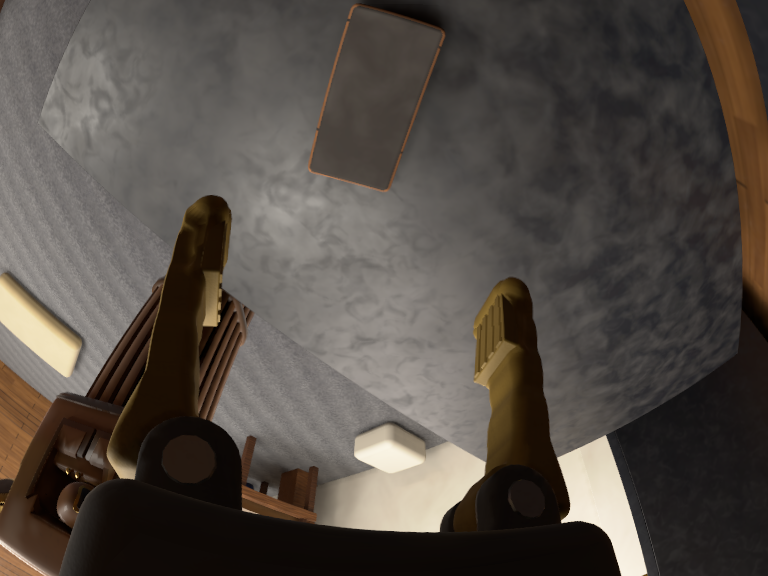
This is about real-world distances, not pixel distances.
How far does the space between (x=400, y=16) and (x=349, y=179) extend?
153 millimetres

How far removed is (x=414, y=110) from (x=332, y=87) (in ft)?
0.235

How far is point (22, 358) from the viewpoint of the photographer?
220.6cm

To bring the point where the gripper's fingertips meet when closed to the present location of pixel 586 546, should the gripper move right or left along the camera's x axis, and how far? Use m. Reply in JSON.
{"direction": "right", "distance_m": 0.041}

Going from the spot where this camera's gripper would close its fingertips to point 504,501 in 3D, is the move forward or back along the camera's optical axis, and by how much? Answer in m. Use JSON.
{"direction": "back", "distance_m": 0.075}

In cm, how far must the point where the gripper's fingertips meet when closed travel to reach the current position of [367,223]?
25.3

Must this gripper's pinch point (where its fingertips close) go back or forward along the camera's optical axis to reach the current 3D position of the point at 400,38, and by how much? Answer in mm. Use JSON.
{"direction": "forward", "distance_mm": 106}

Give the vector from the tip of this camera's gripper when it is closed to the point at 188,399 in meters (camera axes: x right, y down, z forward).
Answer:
(-0.030, 0.029, -0.075)

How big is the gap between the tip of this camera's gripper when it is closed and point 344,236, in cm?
26.3

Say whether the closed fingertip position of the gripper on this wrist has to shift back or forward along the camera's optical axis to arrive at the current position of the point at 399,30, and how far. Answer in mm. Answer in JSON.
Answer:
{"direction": "forward", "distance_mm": 102}

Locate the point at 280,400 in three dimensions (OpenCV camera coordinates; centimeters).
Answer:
(-66.9, 72.7, 220.0)

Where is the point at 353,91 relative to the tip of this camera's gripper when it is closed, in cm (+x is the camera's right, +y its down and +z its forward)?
(-1.8, -15.5, 13.4)

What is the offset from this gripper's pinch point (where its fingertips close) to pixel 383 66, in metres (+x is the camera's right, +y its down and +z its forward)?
(0.007, -0.172, 0.121)

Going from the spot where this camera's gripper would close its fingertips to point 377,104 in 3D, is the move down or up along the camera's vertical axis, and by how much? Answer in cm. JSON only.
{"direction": "up", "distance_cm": 14.6}

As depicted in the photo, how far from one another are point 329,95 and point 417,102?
0.074 meters

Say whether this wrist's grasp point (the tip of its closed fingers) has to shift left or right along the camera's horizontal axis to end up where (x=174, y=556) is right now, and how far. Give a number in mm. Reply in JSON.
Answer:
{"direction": "left", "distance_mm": 16}

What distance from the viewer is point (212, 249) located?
0.096 meters

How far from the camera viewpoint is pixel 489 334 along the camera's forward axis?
12.3 cm

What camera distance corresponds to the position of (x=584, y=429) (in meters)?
0.670

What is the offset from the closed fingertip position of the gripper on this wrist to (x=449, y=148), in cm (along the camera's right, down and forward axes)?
(7.1, -12.7, 19.3)
